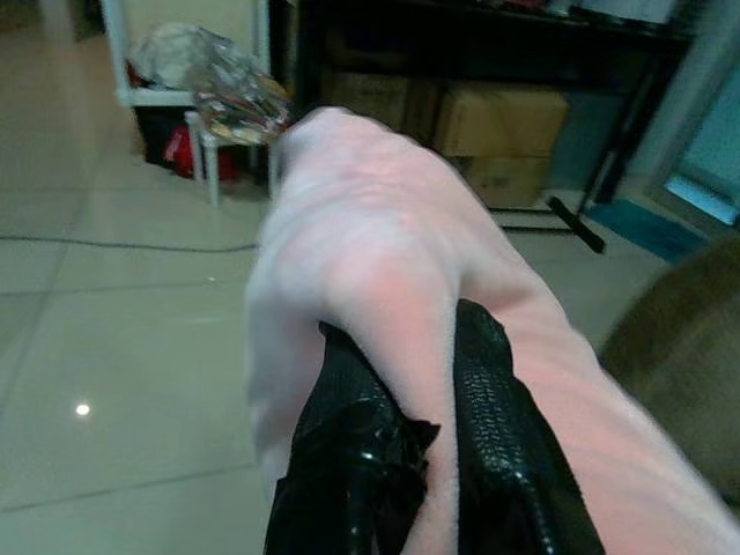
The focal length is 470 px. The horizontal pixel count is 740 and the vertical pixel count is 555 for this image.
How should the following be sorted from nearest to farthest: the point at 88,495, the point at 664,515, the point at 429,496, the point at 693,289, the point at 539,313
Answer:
the point at 429,496, the point at 664,515, the point at 539,313, the point at 693,289, the point at 88,495

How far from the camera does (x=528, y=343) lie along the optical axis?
130 millimetres

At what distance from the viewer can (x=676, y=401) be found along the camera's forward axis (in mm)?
473

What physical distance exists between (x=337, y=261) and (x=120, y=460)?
961 mm

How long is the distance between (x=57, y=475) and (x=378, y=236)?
99.5cm

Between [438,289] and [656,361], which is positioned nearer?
[438,289]

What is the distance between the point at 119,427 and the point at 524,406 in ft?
3.32

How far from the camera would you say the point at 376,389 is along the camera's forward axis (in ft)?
0.20

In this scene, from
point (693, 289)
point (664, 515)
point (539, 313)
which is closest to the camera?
point (664, 515)

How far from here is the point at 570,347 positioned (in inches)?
5.35

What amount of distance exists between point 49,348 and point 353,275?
117.7 centimetres

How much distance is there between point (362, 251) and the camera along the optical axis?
0.249 ft

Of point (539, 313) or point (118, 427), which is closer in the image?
point (539, 313)

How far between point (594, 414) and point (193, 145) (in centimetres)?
166.6

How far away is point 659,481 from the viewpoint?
0.11 meters

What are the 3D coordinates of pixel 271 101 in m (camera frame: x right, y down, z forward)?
(-0.302, -0.511, 1.394)

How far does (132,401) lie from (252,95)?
35.01 inches

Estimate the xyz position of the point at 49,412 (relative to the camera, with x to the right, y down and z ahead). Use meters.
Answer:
(-0.621, 0.265, 0.901)

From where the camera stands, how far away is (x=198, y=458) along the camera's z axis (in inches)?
34.37

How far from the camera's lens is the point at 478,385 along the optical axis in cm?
6.3

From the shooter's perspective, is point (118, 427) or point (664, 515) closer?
point (664, 515)

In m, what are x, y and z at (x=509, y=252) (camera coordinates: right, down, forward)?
(0.046, -0.007, 0.158)

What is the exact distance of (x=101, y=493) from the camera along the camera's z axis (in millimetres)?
813
